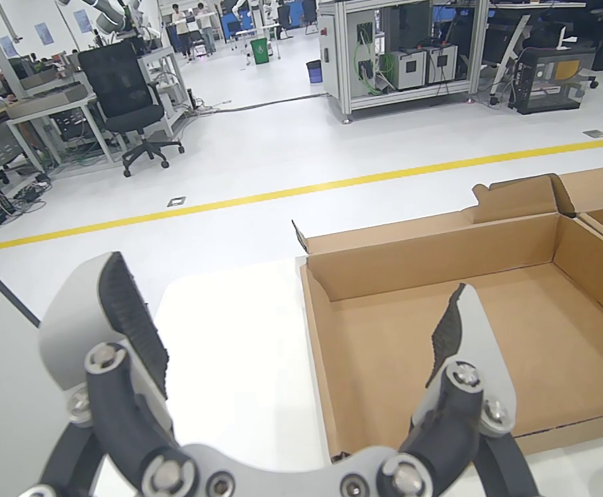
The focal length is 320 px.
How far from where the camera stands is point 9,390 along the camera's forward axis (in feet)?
1.377

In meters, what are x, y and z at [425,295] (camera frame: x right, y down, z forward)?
(0.152, 0.058, 0.391)

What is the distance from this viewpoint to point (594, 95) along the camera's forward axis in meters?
2.749

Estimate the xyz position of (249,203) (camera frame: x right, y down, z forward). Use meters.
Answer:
(-0.342, -0.298, 2.111)

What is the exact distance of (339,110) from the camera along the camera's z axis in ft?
10.751

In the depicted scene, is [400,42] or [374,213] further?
[400,42]

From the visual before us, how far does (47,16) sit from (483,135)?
4903 mm

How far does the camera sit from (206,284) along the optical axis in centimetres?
47.0

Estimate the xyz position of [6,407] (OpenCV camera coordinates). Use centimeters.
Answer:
(-43.1, 23.1, 40.6)

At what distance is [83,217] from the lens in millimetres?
2380

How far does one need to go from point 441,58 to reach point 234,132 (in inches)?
78.77

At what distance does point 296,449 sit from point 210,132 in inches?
141.40

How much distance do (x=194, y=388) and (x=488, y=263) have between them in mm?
380

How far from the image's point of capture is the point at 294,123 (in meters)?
3.170

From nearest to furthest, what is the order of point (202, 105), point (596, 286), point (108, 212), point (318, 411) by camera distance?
point (318, 411)
point (596, 286)
point (108, 212)
point (202, 105)

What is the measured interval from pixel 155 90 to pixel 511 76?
3.212 metres

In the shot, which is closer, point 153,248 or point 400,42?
point 153,248

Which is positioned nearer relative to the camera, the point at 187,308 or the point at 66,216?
the point at 187,308

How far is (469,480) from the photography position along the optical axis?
0.762 feet

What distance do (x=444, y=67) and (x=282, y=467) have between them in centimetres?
339.0

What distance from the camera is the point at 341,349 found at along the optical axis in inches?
13.27

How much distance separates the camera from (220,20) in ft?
19.823

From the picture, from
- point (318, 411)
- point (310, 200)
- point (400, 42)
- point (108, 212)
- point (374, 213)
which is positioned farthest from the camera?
point (400, 42)
